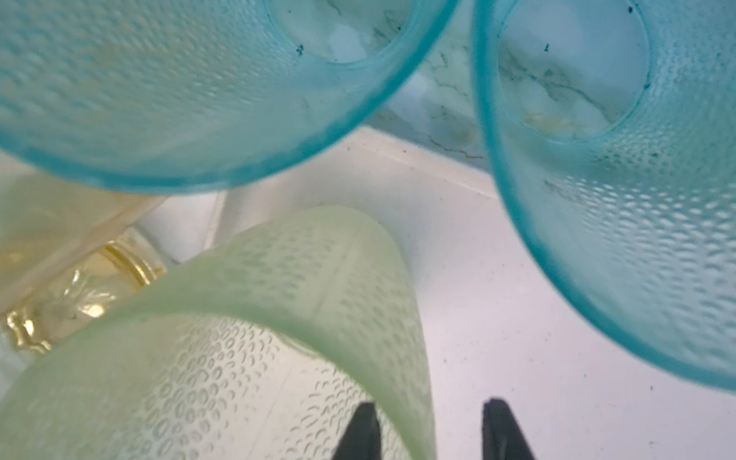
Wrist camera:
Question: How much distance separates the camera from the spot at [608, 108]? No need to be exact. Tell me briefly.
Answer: Roughly 16 centimeters.

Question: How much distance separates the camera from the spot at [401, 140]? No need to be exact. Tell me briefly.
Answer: Roughly 17 centimeters.

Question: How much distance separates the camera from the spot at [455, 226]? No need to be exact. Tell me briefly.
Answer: Roughly 17 centimeters.

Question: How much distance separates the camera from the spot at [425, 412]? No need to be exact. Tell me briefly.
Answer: Roughly 10 centimeters.

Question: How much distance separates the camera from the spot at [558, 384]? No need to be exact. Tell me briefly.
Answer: Roughly 19 centimeters.

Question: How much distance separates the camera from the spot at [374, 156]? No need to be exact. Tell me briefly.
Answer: Roughly 17 centimeters.

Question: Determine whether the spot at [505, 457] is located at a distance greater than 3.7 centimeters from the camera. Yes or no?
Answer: yes

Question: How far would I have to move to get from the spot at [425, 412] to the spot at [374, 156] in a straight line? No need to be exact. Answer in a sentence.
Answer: My estimate is 9 centimeters.

